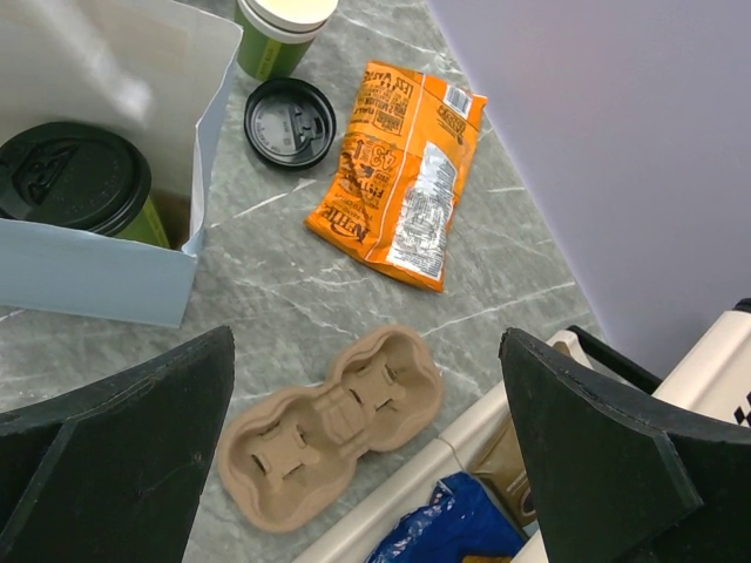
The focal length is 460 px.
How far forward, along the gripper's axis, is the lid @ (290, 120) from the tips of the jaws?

Approximately 35.2 centimetres.

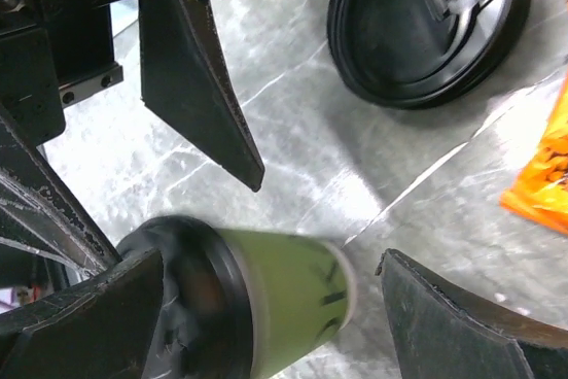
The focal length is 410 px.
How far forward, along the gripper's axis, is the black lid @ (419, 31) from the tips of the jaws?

Approximately 10.8 centimetres.

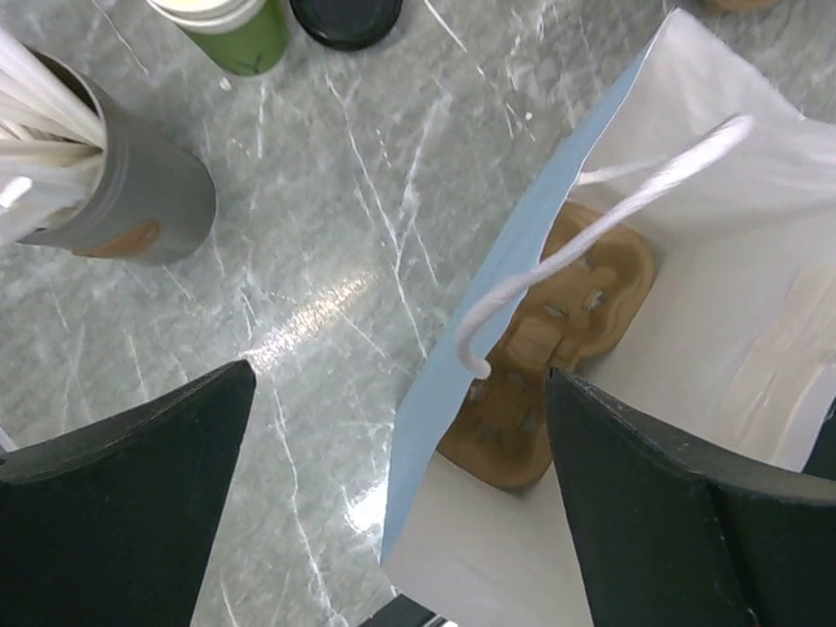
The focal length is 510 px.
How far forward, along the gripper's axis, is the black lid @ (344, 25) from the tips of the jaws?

Approximately 36.0 centimetres.

